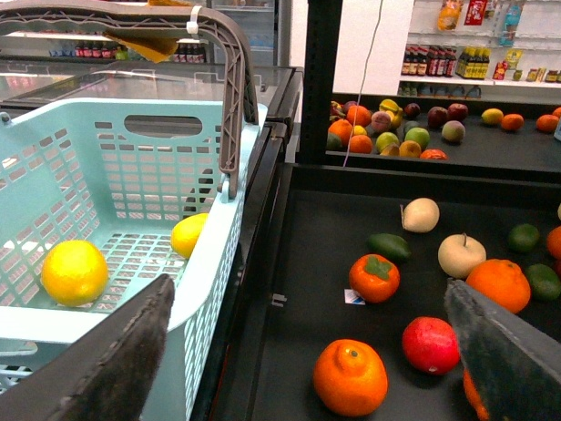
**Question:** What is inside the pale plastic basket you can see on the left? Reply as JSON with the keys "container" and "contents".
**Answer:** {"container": "pale plastic basket", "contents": "two yellow fruits"}

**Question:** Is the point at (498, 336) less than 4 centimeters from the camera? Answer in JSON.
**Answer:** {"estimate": false}

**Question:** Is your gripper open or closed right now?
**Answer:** Open

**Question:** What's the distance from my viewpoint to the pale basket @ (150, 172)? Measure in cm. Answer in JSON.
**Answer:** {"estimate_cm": 51.1}

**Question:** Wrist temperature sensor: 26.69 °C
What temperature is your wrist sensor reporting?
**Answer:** 26.69 °C

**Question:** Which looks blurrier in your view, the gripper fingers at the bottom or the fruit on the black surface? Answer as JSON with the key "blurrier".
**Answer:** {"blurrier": "gripper fingers"}

